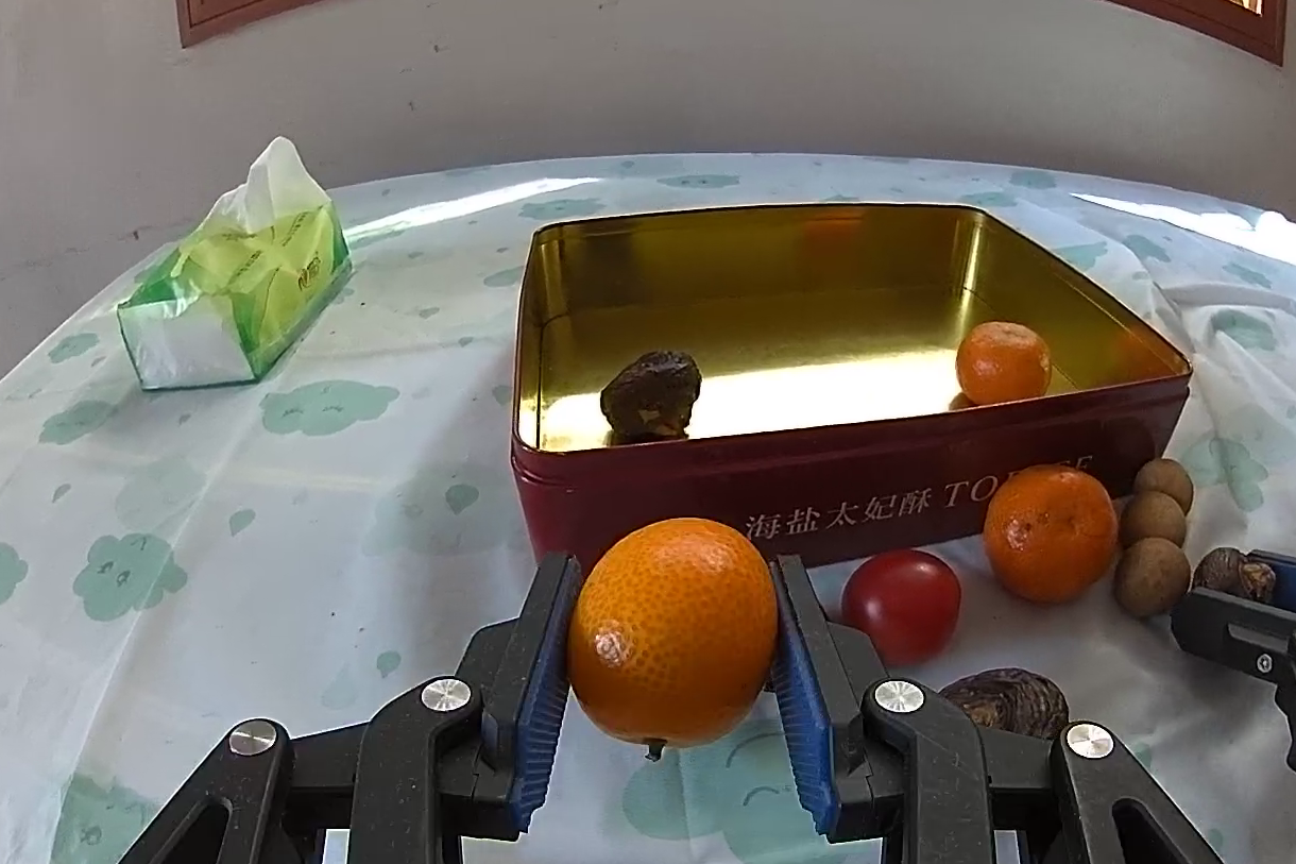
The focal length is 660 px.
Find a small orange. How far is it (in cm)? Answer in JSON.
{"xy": [675, 619], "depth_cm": 9.3}
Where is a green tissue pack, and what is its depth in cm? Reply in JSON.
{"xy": [220, 307], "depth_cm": 26.2}
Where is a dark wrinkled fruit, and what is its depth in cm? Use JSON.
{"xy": [1011, 700], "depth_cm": 11.7}
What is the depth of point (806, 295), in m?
0.332
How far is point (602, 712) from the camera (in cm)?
9.5
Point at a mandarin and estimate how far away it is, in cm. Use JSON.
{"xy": [999, 359], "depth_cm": 23.1}
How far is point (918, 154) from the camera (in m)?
0.684
